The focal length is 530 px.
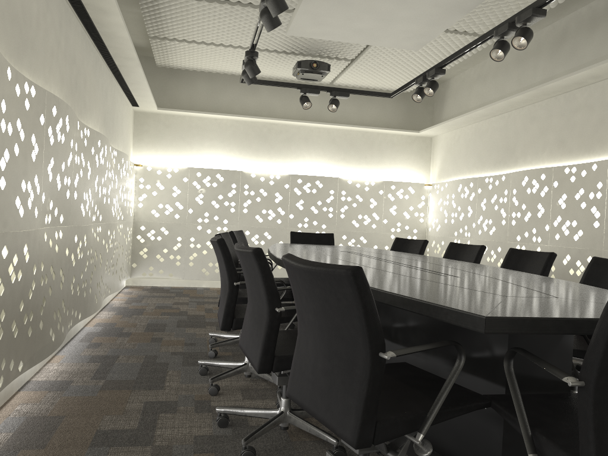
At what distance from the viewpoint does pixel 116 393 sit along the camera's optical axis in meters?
2.48

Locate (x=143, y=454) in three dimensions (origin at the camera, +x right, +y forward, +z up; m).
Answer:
(-0.57, 1.87, -0.80)

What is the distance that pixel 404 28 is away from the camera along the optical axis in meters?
3.45

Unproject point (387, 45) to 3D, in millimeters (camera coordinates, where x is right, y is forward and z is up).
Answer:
(602, 3799, 1317)

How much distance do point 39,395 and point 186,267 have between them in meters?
3.72

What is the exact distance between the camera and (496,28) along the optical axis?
3200 mm

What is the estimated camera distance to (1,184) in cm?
213

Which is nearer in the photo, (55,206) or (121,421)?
(121,421)

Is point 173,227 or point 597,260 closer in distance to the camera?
point 597,260

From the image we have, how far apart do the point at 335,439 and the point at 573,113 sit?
3543mm

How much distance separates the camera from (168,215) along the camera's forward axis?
604cm

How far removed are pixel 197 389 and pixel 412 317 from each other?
1208 mm

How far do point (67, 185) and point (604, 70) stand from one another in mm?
3632

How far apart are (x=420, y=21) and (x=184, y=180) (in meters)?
3.68

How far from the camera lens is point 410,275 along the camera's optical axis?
2147 mm

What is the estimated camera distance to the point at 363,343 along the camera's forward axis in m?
1.29

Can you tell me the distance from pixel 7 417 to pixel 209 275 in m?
4.02

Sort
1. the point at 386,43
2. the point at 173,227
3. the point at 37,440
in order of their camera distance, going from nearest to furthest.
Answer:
the point at 37,440 < the point at 386,43 < the point at 173,227

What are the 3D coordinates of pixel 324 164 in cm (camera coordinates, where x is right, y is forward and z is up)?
(25, 655, 79)

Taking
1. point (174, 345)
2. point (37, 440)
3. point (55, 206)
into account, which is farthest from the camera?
point (174, 345)

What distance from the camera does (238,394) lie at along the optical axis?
101 inches

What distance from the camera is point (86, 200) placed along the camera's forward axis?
3.40 metres

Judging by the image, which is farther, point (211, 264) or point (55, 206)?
point (211, 264)
